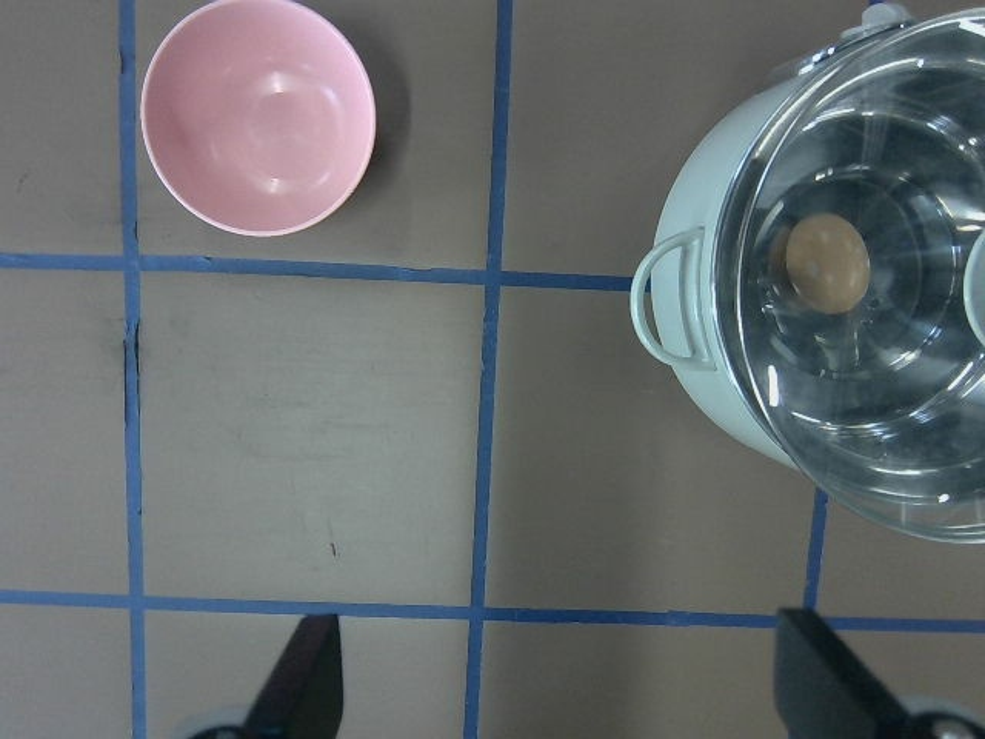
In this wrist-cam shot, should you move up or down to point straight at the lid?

up

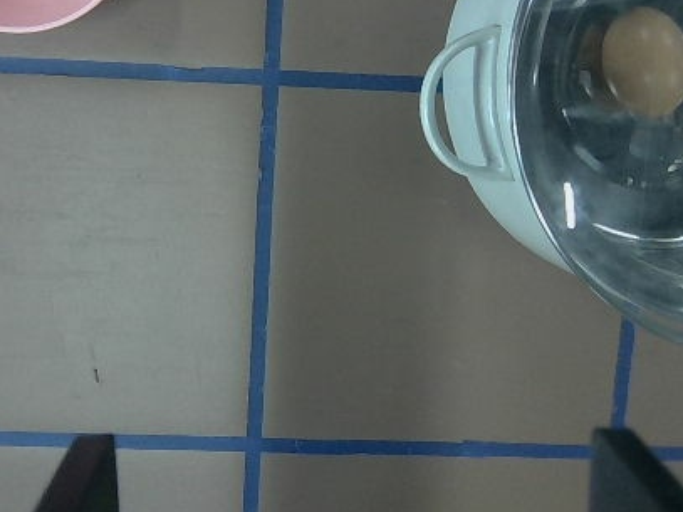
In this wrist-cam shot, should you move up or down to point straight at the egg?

up

